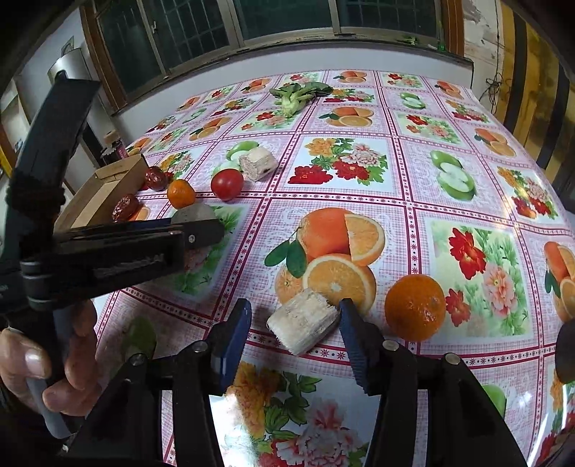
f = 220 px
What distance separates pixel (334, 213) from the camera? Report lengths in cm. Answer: Approx. 17.1 centimetres.
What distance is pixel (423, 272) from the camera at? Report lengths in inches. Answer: Approx. 5.1 inches.
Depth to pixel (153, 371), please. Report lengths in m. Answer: Approx. 0.063 metres.
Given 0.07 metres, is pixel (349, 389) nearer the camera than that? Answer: No.
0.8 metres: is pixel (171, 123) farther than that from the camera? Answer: No.
